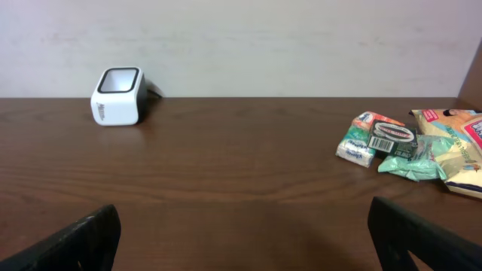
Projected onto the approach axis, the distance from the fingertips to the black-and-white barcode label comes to 260 mm.
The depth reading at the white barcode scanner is 464 mm.
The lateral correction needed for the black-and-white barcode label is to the right.
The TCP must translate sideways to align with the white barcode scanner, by 230 mm to the left.
